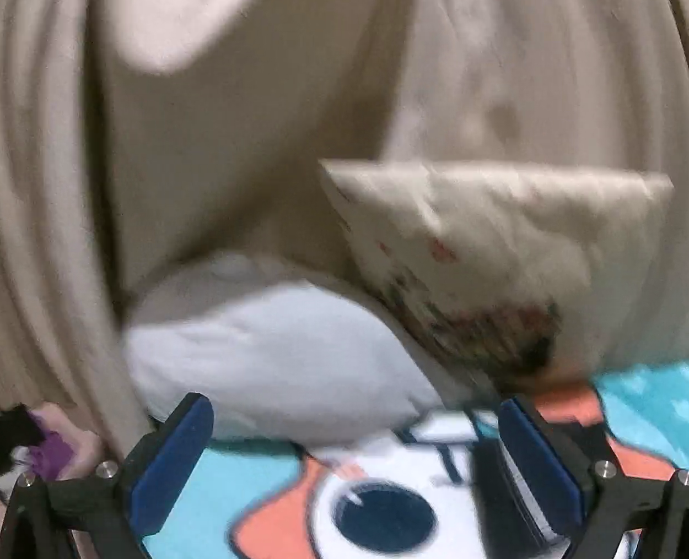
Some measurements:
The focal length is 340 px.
**Which is closer to where the photo was taken from, the spot at pixel (309, 48) or the spot at pixel (416, 410)?**
The spot at pixel (309, 48)

**What depth would a depth sensor at the camera report for the spot at pixel (607, 221)?**
~0.253 m

**Judge whether the spot at pixel (73, 363) lies more than 0.19 m away from the camera.**
Yes

